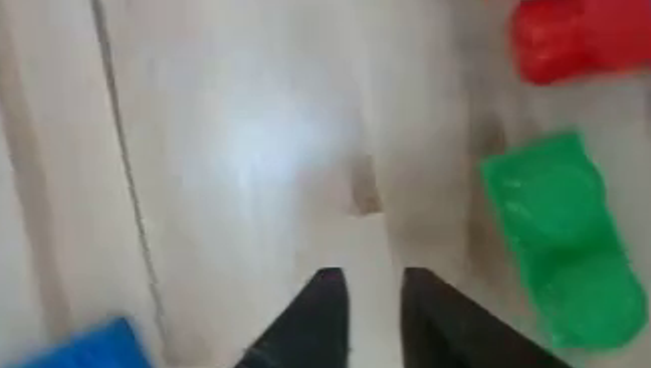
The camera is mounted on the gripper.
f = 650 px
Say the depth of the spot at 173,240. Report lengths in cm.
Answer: about 23.0 centimeters
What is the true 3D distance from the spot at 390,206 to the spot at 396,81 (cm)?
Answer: about 4.1 centimeters
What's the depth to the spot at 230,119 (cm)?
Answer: about 22.5 centimeters
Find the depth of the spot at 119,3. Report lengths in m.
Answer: about 0.227 meters
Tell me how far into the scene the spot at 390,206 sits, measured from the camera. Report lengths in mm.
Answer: about 219 millimeters
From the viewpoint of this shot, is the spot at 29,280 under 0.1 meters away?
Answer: no
